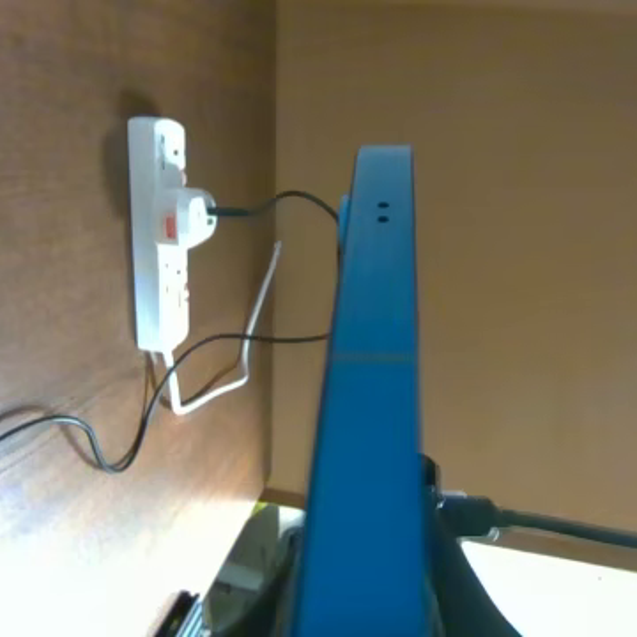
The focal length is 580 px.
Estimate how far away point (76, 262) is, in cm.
42.7
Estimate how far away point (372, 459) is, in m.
0.078
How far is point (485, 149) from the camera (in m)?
0.820
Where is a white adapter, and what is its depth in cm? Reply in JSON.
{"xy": [170, 220], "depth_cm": 47.5}
